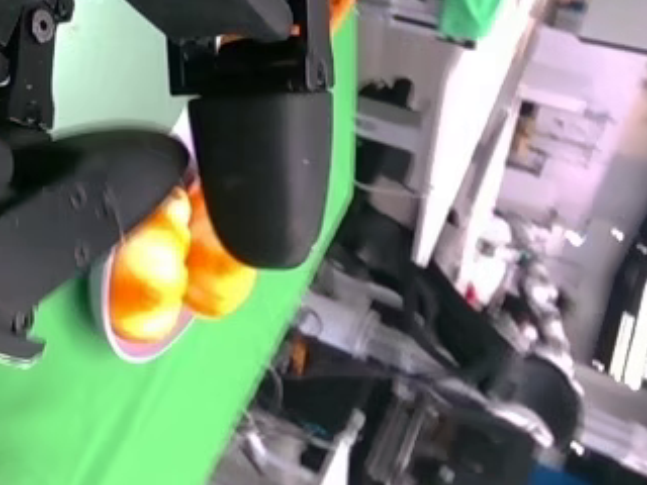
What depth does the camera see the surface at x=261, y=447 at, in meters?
3.700 m
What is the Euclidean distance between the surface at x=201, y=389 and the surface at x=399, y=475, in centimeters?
302.6 cm
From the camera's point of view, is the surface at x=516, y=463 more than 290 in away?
no
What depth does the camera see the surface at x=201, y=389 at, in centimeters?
76.1 cm
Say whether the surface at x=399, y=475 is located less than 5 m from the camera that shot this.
yes
